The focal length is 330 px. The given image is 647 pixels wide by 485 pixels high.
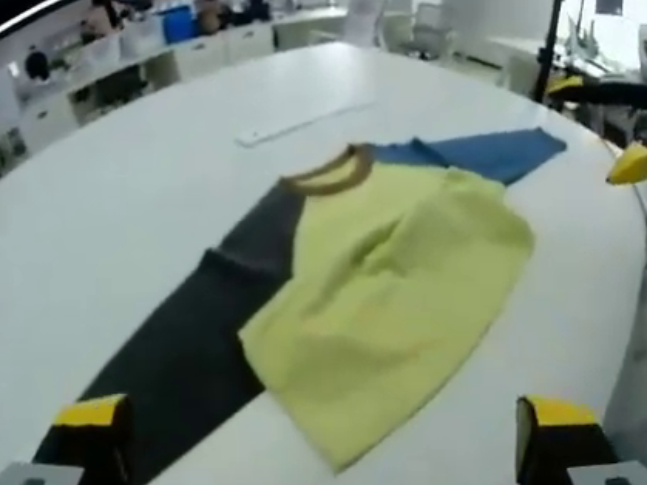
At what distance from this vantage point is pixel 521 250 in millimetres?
311

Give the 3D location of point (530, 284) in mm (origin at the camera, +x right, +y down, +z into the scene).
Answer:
(206, 39, 278)

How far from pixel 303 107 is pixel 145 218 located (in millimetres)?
378

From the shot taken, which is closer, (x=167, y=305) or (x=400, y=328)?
(x=400, y=328)

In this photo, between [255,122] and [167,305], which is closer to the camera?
[167,305]

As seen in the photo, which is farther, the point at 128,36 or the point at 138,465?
the point at 128,36

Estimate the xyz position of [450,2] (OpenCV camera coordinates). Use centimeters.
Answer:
(189.9, -367.0, 369.6)

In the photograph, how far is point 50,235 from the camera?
1.218 ft

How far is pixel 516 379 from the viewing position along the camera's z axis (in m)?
0.212

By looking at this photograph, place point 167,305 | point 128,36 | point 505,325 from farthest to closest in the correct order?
point 128,36 → point 167,305 → point 505,325

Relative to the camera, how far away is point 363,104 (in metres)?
0.609

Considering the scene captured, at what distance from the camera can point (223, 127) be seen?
56.3cm

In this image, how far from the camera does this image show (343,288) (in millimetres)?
277

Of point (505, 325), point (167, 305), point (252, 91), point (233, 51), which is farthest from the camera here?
point (233, 51)

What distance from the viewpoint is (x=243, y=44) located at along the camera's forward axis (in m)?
2.063

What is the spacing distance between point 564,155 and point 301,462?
0.642 meters

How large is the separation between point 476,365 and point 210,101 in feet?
2.436

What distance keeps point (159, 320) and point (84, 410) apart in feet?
0.657

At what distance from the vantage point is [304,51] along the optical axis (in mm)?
1030

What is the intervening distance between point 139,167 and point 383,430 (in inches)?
20.48

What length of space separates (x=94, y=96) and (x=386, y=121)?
2946 mm

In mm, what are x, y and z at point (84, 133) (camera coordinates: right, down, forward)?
(-644, -306, 676)

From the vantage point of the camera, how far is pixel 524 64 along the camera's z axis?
165.7 cm
